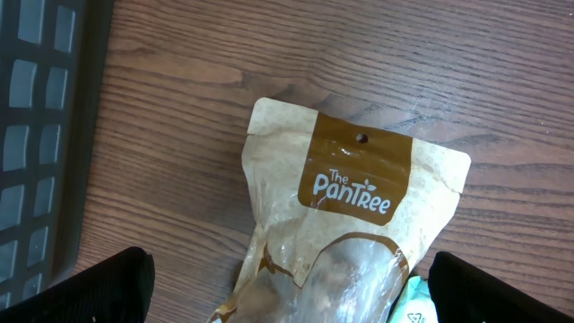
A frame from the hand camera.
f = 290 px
In image terms, the vertical direction the pale green wipes packet at (409, 309) must move to reach the brown PanTree pouch at (355, 187) is up.
From the jaws, the pale green wipes packet at (409, 309) is off to the right as seen in the photo.
to line up with the gripper, the brown PanTree pouch at (355, 187) should go in the frame to the left.
